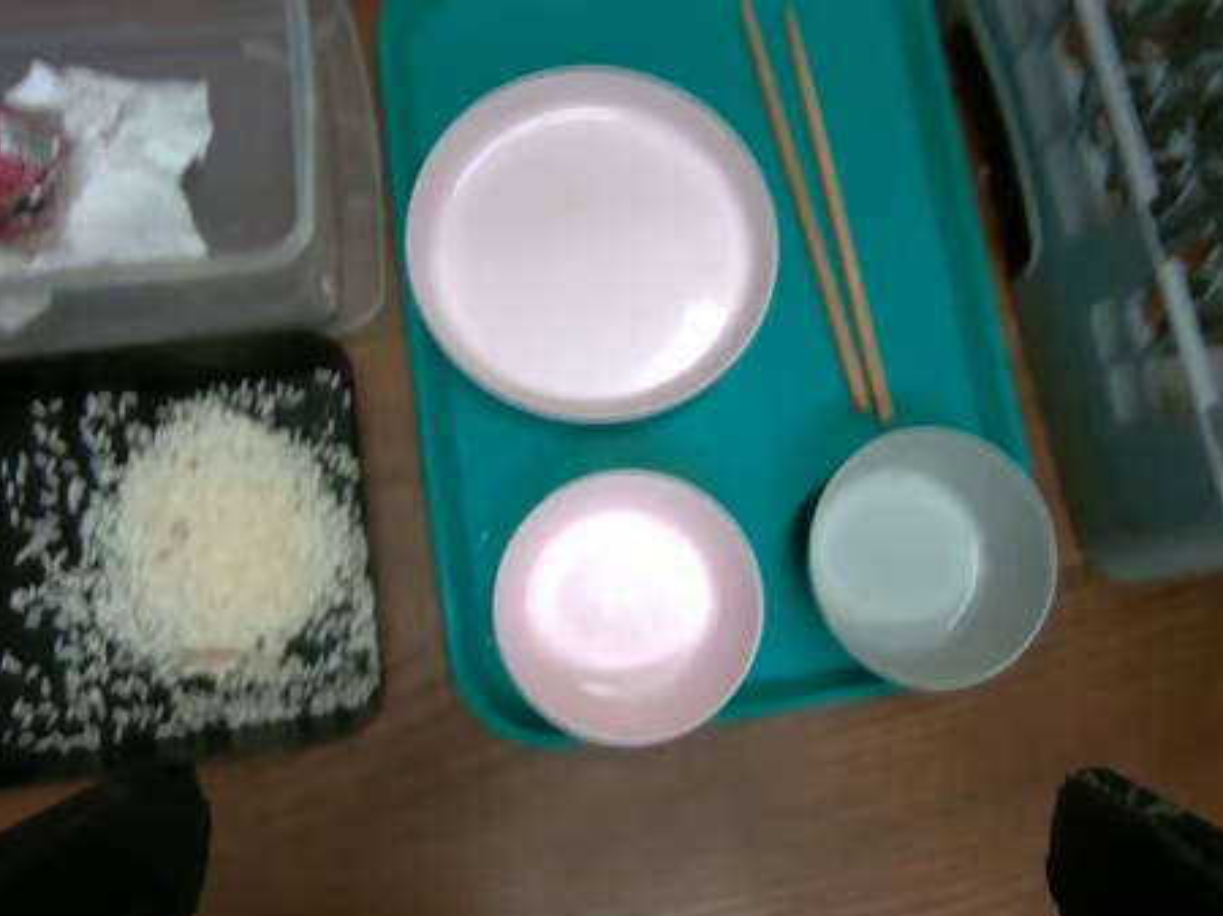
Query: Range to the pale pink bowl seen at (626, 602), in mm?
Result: About 434 mm.
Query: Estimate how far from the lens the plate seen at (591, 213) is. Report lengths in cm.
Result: Looks like 46.1 cm.
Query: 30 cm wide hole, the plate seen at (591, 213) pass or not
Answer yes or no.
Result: Yes.
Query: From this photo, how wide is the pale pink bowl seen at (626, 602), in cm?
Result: Just about 12.1 cm.
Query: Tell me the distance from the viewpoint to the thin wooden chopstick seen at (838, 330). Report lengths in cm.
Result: I'd say 46.5 cm.
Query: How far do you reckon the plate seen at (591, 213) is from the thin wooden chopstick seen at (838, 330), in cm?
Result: That's roughly 14.3 cm.
